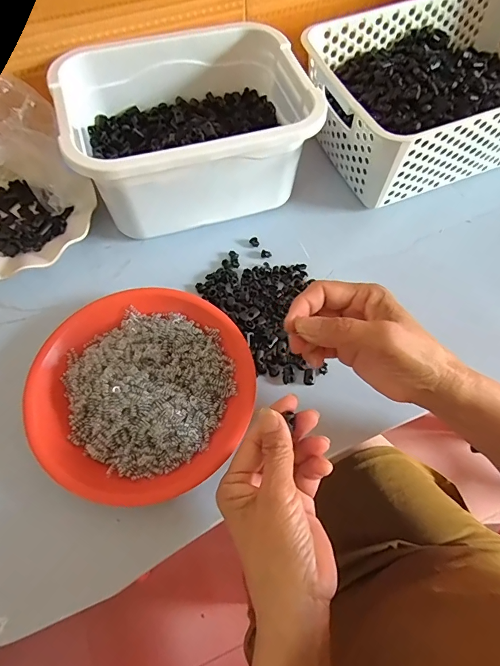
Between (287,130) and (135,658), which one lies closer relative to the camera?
(287,130)

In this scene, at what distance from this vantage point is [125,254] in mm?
447

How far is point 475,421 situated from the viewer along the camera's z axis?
295 millimetres

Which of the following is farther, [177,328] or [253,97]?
[253,97]

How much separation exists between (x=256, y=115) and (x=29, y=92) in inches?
9.48

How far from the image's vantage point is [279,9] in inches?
18.44

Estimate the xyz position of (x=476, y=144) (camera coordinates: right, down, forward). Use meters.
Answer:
(0.243, -0.202, 0.432)

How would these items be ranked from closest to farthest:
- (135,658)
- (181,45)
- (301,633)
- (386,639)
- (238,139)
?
(301,633) < (386,639) < (238,139) < (181,45) < (135,658)

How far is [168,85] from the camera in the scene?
1.537 ft

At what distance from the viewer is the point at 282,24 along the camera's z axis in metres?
0.481

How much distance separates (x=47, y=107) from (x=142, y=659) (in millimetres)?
976

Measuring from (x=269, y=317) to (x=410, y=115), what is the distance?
260 mm

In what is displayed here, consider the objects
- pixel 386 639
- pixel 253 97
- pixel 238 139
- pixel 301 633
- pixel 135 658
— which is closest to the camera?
pixel 301 633

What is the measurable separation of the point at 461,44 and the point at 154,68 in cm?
40.3

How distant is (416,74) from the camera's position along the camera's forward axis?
44.4 centimetres

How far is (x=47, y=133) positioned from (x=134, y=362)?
0.253 meters

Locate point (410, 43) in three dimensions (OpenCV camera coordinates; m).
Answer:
(0.194, -0.349, 0.487)

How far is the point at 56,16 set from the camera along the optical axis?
0.395 metres

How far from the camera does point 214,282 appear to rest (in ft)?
1.410

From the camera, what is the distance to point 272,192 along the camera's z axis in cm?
45.8

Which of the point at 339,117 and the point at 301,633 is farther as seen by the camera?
the point at 339,117

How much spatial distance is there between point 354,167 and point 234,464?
35.6 cm

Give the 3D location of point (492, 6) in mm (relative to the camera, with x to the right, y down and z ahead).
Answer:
(301, -405, 501)
